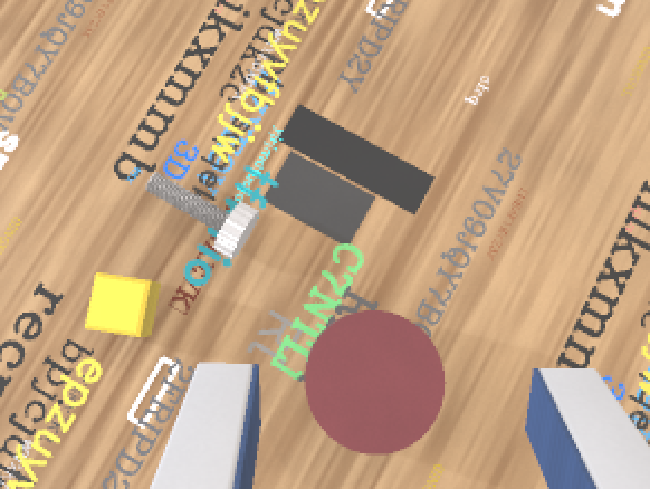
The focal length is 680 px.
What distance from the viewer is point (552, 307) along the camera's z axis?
247 millimetres

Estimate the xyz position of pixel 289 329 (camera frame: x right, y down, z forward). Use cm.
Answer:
(-1.3, 3.0, 24.4)

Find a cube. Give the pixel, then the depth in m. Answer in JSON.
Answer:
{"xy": [123, 304], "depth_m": 0.224}

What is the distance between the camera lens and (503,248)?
9.79 inches

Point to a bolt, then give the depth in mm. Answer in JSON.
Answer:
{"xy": [211, 215], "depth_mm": 235}

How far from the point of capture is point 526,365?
0.244m

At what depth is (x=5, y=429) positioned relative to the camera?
0.779ft

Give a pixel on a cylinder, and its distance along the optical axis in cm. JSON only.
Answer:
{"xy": [374, 382], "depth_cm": 22.0}

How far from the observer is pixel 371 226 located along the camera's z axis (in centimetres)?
24.8

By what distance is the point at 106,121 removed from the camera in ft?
0.821

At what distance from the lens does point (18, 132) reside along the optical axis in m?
0.249

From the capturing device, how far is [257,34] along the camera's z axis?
0.255 meters
